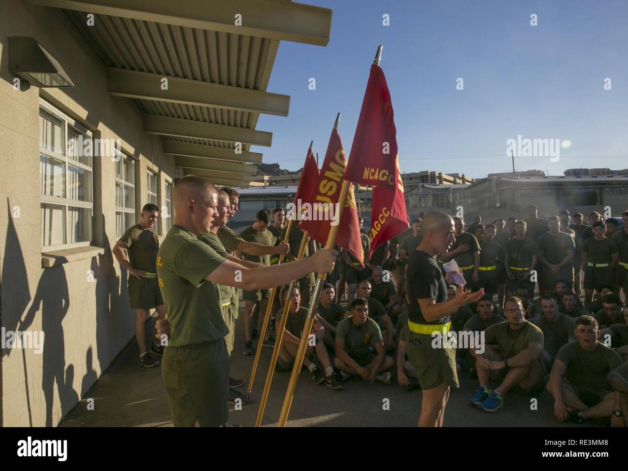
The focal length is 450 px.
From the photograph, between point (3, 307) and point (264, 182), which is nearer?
point (3, 307)

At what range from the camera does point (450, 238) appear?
3358mm

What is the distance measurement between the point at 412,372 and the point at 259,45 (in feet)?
13.9

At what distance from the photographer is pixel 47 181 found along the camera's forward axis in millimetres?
4142

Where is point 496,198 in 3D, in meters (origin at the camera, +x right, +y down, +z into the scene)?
(12.98, -2.64, 32.35)

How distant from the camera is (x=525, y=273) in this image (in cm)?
849

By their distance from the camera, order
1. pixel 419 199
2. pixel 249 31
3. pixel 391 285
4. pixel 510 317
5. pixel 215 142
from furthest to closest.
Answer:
pixel 419 199, pixel 215 142, pixel 391 285, pixel 510 317, pixel 249 31

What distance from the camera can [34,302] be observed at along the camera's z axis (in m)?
3.55

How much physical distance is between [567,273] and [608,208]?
12.9ft

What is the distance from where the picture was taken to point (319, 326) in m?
5.88

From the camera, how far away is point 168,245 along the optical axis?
98.1 inches

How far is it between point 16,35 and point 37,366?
253 cm

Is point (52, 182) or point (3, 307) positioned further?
point (52, 182)

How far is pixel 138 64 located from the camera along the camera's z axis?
5927mm

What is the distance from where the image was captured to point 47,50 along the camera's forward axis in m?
3.99

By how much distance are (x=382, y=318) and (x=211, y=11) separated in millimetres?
4702

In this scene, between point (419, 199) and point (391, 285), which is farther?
point (419, 199)

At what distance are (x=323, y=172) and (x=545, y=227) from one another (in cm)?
696

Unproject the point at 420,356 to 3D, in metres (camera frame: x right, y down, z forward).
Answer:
(0.76, 0.86, 3.23)

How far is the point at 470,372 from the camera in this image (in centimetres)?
569

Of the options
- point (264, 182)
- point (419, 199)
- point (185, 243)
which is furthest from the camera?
point (264, 182)

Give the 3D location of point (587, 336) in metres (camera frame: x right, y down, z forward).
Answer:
(2.79, 1.03, 4.64)

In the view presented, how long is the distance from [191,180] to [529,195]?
32.2m
